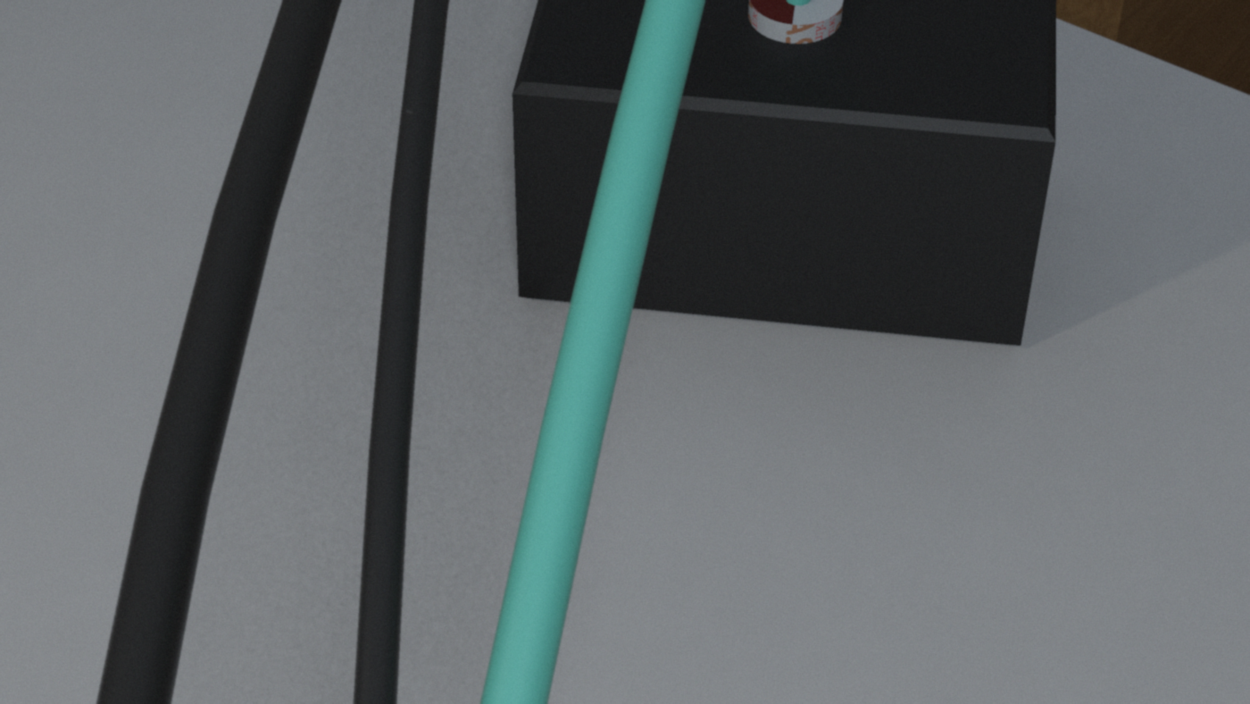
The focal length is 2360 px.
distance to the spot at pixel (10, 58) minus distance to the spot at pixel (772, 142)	10.9 centimeters
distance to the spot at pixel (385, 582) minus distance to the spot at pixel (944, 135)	-28.9 centimeters
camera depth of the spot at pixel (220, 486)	50.6 centimeters
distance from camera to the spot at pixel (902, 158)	50.4 centimeters
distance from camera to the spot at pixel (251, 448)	51.4 centimeters
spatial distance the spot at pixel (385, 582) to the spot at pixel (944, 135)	30.9 centimeters
